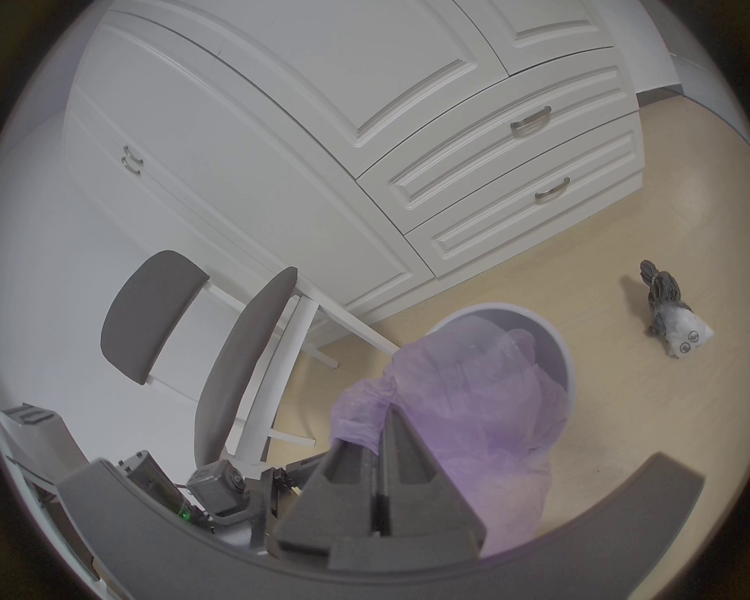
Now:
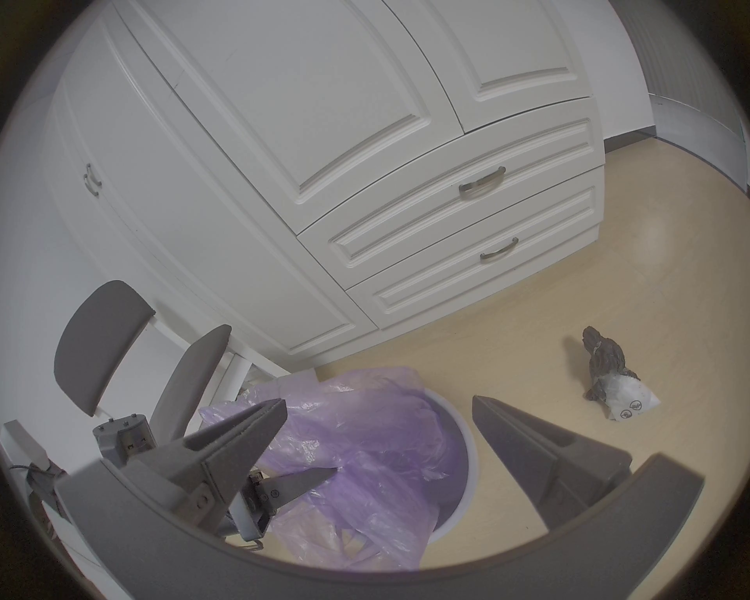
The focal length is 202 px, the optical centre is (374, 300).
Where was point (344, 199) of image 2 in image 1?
[402, 139]
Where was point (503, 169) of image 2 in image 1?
[549, 108]
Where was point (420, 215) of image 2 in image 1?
[476, 153]
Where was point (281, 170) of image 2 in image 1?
[338, 116]
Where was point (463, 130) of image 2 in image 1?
[507, 73]
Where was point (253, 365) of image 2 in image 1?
[320, 307]
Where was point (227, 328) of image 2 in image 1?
[294, 270]
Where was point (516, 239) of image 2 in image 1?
[567, 179]
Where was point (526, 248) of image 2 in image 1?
[577, 190]
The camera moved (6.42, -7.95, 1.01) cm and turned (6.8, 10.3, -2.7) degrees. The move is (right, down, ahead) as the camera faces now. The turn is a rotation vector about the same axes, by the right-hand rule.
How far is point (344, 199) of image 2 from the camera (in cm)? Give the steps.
Same point in image 1: (402, 139)
Lens distortion: too large to triangulate
Depth ~ 37.1 cm
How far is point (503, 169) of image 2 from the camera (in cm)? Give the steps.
Same point in image 1: (549, 108)
Lens distortion: too large to triangulate
Depth ~ 32.1 cm
